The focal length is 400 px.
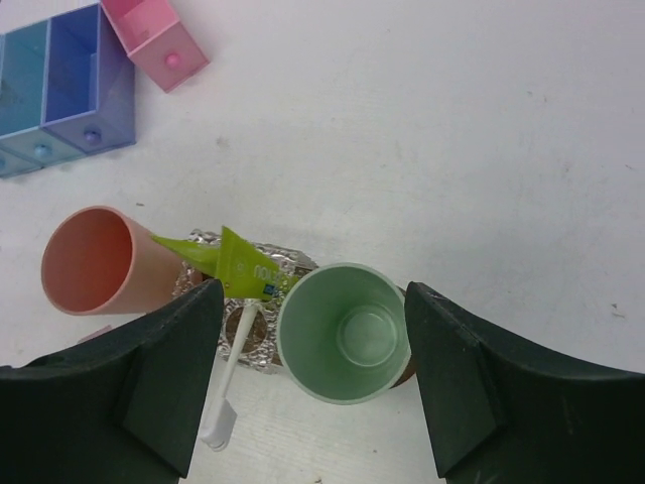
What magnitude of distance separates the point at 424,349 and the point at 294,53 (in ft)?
1.53

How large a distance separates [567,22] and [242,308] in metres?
0.45

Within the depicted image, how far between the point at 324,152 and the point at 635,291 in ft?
1.08

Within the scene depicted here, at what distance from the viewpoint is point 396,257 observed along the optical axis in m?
0.41

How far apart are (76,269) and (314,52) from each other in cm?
36.3

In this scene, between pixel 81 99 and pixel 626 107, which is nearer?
pixel 626 107

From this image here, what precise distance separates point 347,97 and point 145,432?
44.1 cm

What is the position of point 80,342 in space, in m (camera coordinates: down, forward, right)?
(0.121, 0.466, -0.285)

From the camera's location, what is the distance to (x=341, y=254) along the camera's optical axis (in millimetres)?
421

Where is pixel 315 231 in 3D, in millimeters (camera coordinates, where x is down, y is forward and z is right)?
(-10, 433, -5)

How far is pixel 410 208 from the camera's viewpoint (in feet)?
1.36

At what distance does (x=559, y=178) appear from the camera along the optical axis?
0.39 metres

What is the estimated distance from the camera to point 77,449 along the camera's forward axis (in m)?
0.06

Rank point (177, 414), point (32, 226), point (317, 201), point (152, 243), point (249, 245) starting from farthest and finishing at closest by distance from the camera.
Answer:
1. point (32, 226)
2. point (317, 201)
3. point (152, 243)
4. point (249, 245)
5. point (177, 414)

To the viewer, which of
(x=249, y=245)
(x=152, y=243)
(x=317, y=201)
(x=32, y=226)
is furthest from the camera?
(x=32, y=226)

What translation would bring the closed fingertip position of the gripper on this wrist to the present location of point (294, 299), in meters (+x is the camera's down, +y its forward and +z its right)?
(0.021, 0.119, -0.014)

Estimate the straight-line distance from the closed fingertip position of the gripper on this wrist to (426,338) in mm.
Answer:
46

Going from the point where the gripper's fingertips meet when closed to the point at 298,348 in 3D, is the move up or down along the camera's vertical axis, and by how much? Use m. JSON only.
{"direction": "down", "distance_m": 0.057}

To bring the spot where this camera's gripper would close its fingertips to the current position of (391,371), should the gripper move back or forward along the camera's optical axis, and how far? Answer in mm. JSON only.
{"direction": "forward", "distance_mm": 117}

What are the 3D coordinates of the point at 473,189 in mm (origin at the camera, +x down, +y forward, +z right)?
(-53, 406, 157)

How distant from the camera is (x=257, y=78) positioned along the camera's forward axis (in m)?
0.50

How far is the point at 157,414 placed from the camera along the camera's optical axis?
0.294ft

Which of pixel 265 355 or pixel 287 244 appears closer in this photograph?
pixel 265 355

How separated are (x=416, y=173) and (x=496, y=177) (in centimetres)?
8.0

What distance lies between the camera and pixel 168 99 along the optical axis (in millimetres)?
527

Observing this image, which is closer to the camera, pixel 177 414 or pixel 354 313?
pixel 177 414

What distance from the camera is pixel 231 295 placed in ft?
0.87
